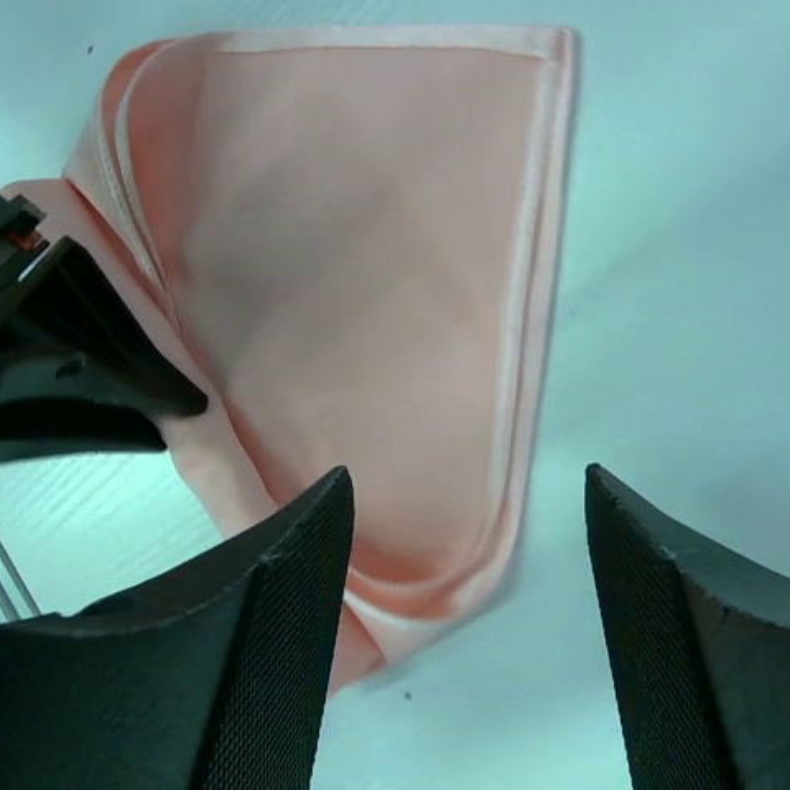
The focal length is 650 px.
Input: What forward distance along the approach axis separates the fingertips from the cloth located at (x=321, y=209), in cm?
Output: Around 13.4 cm forward.
